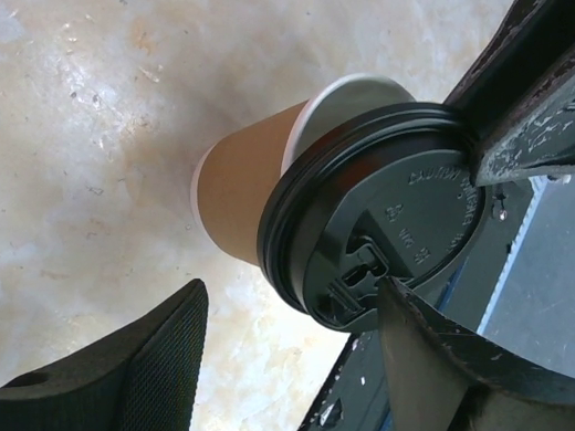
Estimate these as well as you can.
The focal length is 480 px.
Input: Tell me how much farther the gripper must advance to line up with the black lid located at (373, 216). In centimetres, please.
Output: 1.8 cm
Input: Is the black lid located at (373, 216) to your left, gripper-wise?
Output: no
